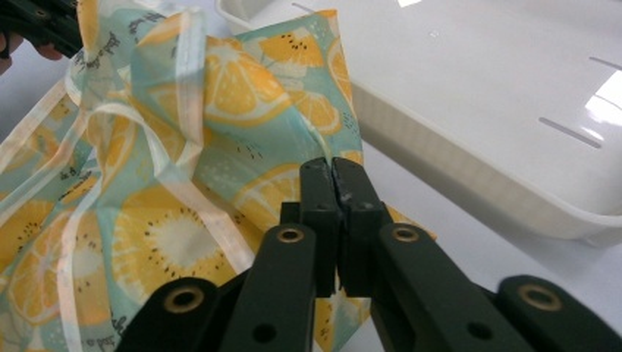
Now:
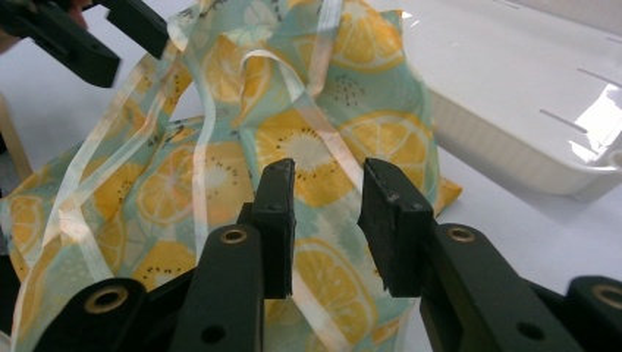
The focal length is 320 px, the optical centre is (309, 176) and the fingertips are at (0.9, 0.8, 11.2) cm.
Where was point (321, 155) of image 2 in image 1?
[203, 245]
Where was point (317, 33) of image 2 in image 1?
[177, 79]
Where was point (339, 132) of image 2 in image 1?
[231, 210]
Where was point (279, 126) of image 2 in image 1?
[148, 206]
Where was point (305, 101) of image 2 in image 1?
[173, 175]
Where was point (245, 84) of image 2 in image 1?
[109, 146]
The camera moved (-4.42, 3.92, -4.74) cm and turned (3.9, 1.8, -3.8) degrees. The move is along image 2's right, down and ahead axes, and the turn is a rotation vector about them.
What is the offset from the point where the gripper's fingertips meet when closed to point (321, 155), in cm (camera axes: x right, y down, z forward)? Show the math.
Match in image 1: (203, 245)
Lens distortion: small
Corrected for the turn = (203, 245) rotated by (-3.9, -1.8, 3.8) degrees = (185, 261)
Parallax in x = 185 - 321 = -136 px
Pixels from centre = 185 - 309 = -124 px
Depth = (focal length * move right - pixels from centre * move ahead) / parallax = (320 * (-4.42) - (-124) * (-4.74)) / (-136) = (-1414.4 - 587.76) / (-136) = -2002.16 / (-136) = 14.7 cm
Right of the camera = (x - centre x) * depth / focal length = (321 - 309) * 14.7 / 320 = 0.6 cm
Down from the camera = (y - centre y) * depth / focal length = (155 - 176) * 14.7 / 320 = -1.0 cm
Offset = (right, down, depth) - fingertips = (0.6, -1.0, 14.7) - (0.9, 0.8, 11.2) = (-0.3, -1.8, 3.5) cm
Would the fingertips close on that exact spot? no
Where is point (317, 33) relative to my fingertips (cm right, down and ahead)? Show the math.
Match in image 1: (177, 79)
Lens distortion: small
Corrected for the turn = (177, 79) rotated by (-3.9, -1.8, 3.8) degrees = (174, 92)
Parallax in x = 174 - 317 = -143 px
Pixels from centre = 174 - 309 = -135 px
Depth = (focal length * move right - pixels from centre * move ahead) / parallax = (320 * (-4.42) - (-135) * (-4.74)) / (-143) = (-1414.4 - 639.9) / (-143) = -2054.3 / (-143) = 14.4 cm
Right of the camera = (x - centre x) * depth / focal length = (317 - 309) * 14.4 / 320 = 0.4 cm
Down from the camera = (y - centre y) * depth / focal length = (33 - 176) * 14.4 / 320 = -6.4 cm
Offset = (right, down, depth) - fingertips = (0.4, -6.4, 14.4) - (0.9, 0.8, 11.2) = (-0.5, -7.2, 3.2) cm
Would the fingertips close on that exact spot? no
